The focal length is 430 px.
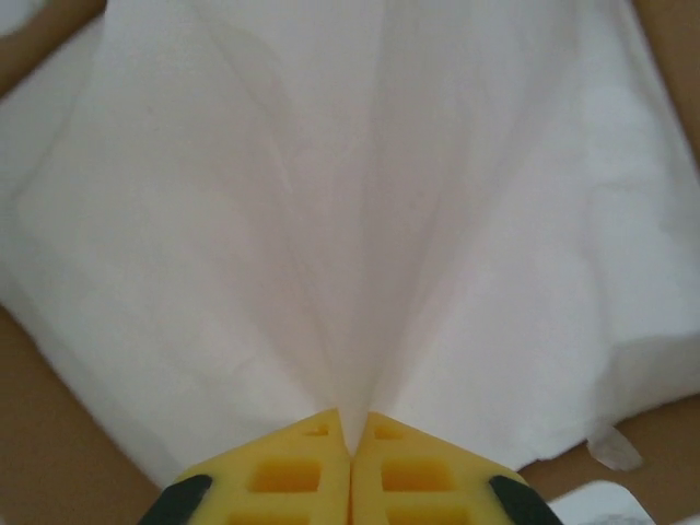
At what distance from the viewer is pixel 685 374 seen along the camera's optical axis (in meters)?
0.142

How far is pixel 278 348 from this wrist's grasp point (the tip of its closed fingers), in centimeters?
5.5

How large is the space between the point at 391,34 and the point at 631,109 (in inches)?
2.69

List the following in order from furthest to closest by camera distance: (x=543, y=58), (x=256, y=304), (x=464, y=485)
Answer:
(x=256, y=304) → (x=543, y=58) → (x=464, y=485)

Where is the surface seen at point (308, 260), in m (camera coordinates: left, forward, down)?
(0.012, 0.131, -0.002)

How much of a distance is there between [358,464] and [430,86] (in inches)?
3.70

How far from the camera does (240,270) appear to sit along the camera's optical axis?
0.434ft

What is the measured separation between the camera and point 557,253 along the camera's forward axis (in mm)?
130

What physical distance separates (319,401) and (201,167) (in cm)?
8.5

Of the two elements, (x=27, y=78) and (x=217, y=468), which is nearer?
(x=217, y=468)

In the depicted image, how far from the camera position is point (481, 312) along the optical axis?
0.137 metres

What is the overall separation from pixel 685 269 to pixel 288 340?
0.410 feet

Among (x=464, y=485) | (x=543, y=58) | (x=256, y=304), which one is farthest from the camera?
(x=256, y=304)

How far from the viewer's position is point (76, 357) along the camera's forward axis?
14.2 cm

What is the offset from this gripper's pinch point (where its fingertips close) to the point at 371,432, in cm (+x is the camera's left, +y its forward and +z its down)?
(-0.3, -1.4, -0.6)

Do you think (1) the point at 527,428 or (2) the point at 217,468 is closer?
(2) the point at 217,468

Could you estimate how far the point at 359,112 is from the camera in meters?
0.116

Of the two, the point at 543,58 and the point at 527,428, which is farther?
the point at 527,428

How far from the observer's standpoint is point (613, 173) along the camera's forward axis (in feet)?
0.398

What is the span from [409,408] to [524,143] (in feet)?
0.305

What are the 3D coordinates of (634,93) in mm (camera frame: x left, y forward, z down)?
(-76, 114, -46)

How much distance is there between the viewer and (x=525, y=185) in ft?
0.403

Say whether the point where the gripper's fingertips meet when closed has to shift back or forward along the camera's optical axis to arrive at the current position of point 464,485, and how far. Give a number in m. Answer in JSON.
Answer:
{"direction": "back", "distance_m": 0.032}

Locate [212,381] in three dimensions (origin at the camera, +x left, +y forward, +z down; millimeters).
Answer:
(46, 145, 39)

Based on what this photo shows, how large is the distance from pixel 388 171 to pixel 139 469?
5.41 inches

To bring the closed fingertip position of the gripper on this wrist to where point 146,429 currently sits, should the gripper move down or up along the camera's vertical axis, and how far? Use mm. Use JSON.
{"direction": "down", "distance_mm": 22}

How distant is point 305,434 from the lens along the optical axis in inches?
3.06
